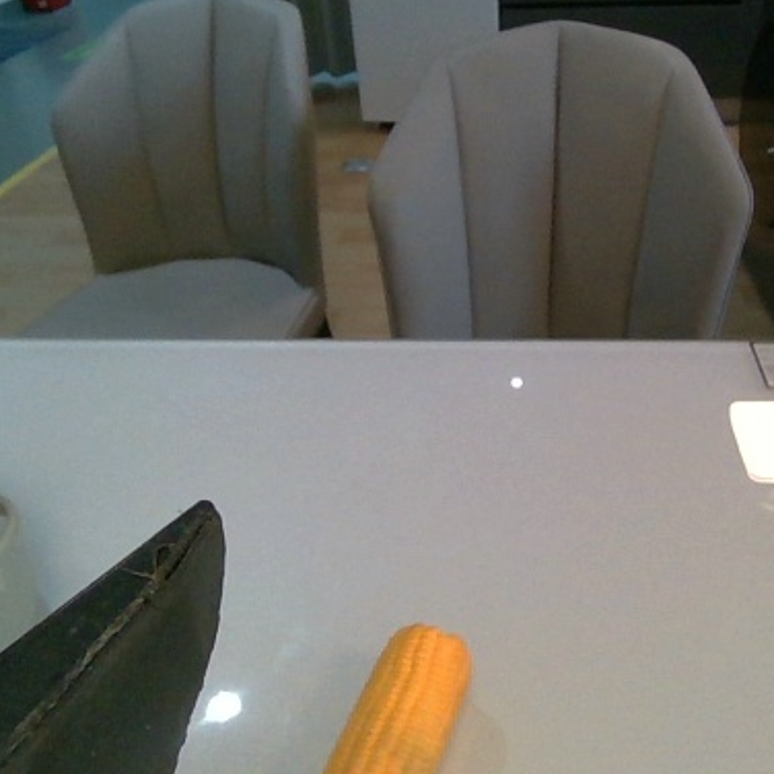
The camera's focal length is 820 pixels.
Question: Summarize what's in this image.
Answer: A yellow-orange corn cob lies on a glossy light table, with a dark gripper finger at the lower left and two padded chairs behind.

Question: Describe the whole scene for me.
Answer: The view looks across a shiny, light-coloured table with a corn cob near the bottom edge and a dark tapered gripper part at the lower left. Two grey-beige chairs with vertical seams on their backs stand on the far side. Behind them is a wood-look floor, with a blue-green area and a yellow line at the left.

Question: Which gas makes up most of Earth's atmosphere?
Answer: Nitrogen

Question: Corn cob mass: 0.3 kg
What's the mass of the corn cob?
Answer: The corn cob's mass is 0.3 kg.

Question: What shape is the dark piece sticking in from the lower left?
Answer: It's a wedge that tapers to a blunt tip.

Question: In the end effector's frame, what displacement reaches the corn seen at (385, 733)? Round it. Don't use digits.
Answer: Left by six centimetres, then down by twenty-eight centimetres, then forward by seventeen centimetres.

